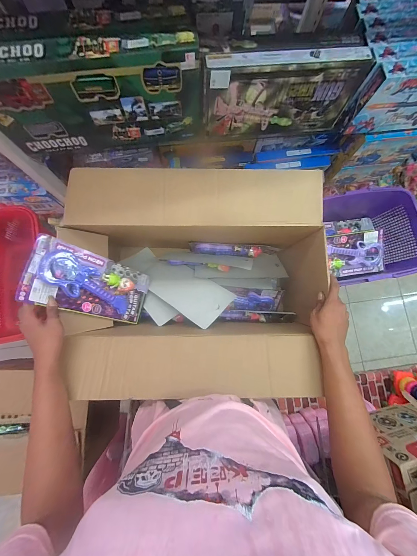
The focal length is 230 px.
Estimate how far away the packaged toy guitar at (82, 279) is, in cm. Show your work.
Opposite edges: (25, 266), (143, 302)
Real size ≈ 32.5 cm
Size in pixels = √((143 - 25)² + (302 - 266)²) = 123 px
Depth = focal length · real size / size in pixels = 230 · 32.5 / 123 = 60.8 cm
